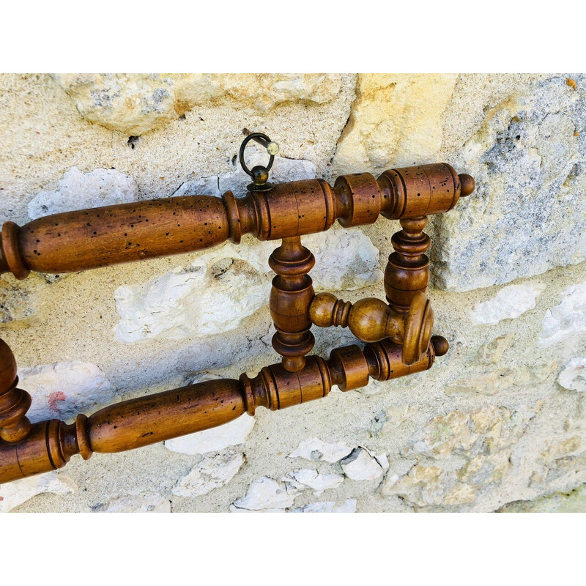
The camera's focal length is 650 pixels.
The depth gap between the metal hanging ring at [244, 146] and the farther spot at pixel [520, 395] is 21 centimetres.
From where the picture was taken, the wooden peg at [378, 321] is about 45 centimetres away.
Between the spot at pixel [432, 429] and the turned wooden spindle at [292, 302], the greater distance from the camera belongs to the spot at pixel [432, 429].
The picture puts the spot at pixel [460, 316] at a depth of 55 centimetres.
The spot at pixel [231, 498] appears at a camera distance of 59 centimetres.
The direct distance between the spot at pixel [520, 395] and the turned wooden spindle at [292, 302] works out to 29 centimetres.
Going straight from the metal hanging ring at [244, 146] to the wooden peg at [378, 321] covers 15 centimetres.
